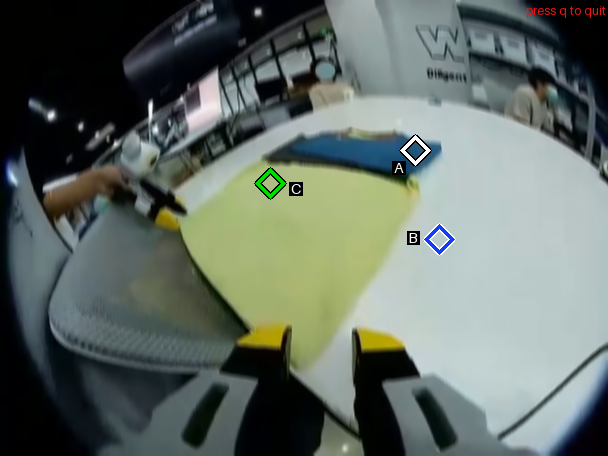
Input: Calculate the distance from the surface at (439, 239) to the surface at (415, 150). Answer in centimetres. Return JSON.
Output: {"estimate_cm": 20.5}
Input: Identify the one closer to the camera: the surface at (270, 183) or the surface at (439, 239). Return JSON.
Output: {"estimate": "surface at (439, 239)"}
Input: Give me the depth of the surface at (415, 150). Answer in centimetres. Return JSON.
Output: {"estimate_cm": 29.6}
